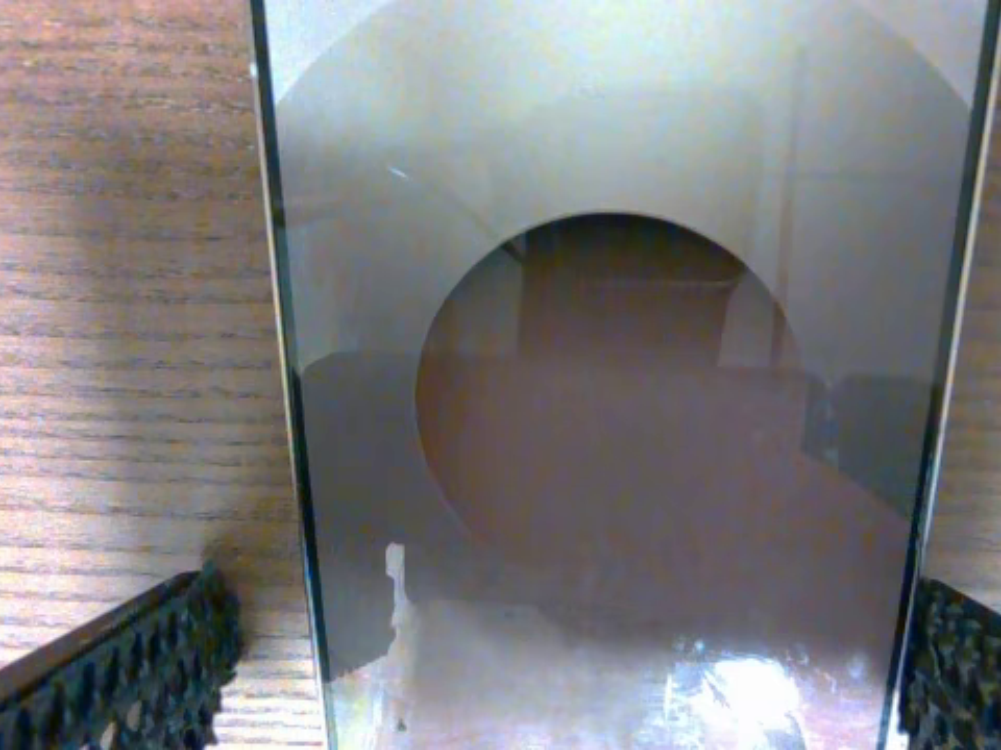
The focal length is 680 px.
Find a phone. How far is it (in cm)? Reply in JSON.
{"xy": [624, 198], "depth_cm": 8.0}
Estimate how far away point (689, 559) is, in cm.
9.3
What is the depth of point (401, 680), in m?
0.098
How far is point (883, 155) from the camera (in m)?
0.079
